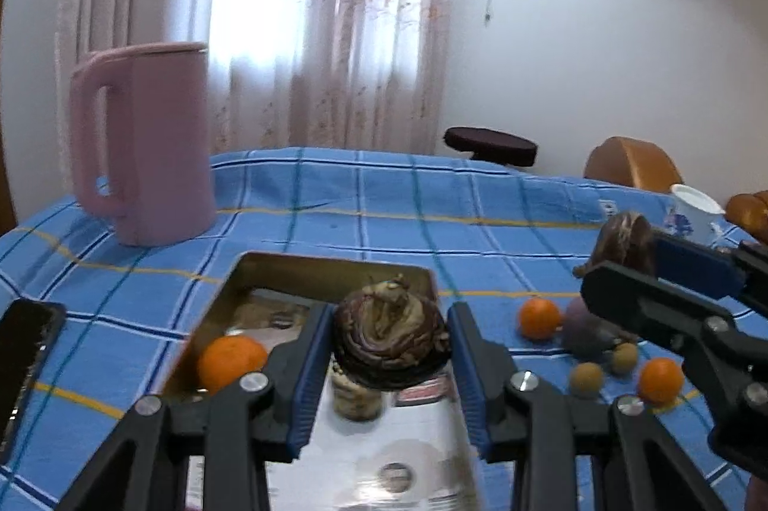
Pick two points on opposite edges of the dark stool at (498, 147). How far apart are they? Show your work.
Actual size ≈ 58.6 cm
Edges: (443, 137), (537, 155)
Apparent size = √((537 - 443)² + (155 - 137)²) = 96 px
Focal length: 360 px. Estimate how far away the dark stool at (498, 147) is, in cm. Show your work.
Distance = focal length × actual size / apparent size = 360 × 58.6 / 96 = 219.8 cm
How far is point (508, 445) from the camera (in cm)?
6.3
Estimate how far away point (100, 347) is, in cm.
18.8
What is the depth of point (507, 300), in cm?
31.4
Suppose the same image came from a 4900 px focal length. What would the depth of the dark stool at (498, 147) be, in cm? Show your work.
Distance = focal length × actual size / apparent size = 4900 × 58.6 / 96 = 2991.0 cm
